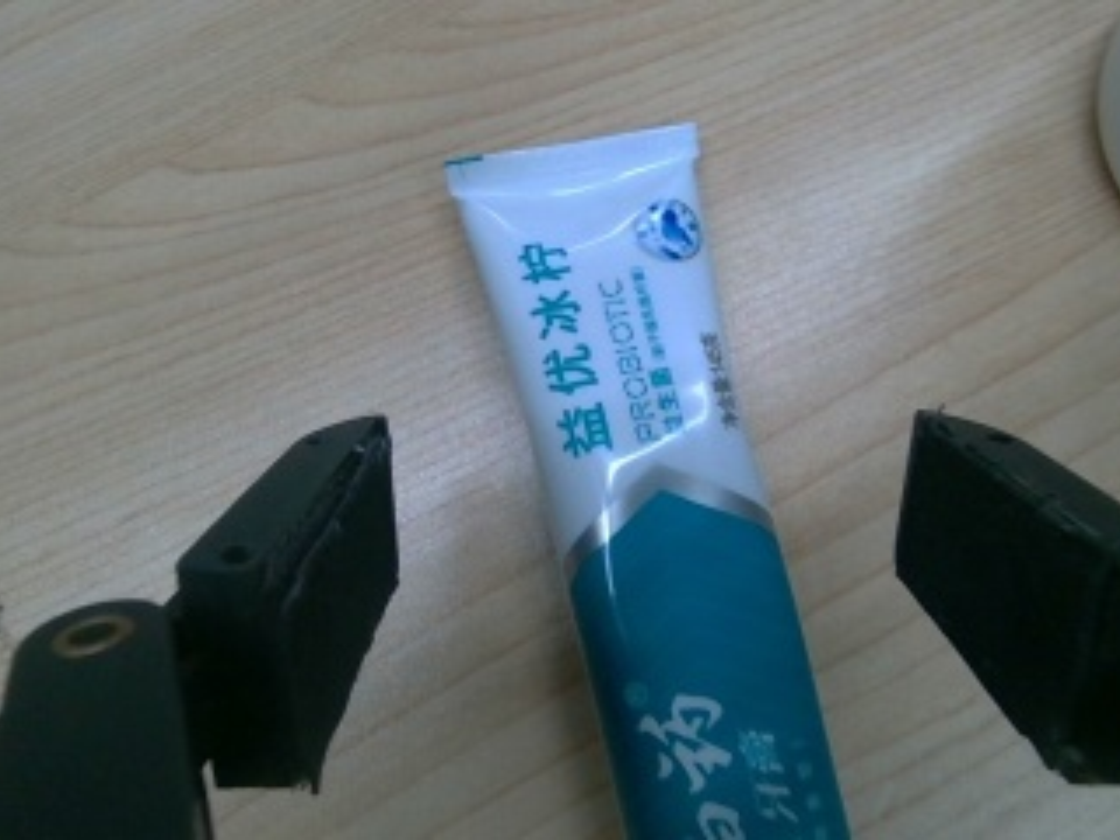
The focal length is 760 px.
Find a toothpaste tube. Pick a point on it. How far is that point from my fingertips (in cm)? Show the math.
Where the fingertips would meet: at (635, 470), depth ≈ 11.4 cm
Toothpaste tube: at (582, 225), depth ≈ 13.1 cm
Forward = object depth - fingertip depth = 13.1 - 11.4 = 1.7 cm
Right of the fingertips ≈ -0.8 cm
Down from the fingertips ≈ -4.1 cm
Total distance = sqrt(forward^2 + right^2 + down^2) = sqrt(1.7^2 + (-0.8)^2 + (-4.1)^2) = 4.5 cm
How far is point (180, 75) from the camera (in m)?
0.15
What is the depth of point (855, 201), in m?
0.14
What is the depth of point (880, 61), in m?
0.15
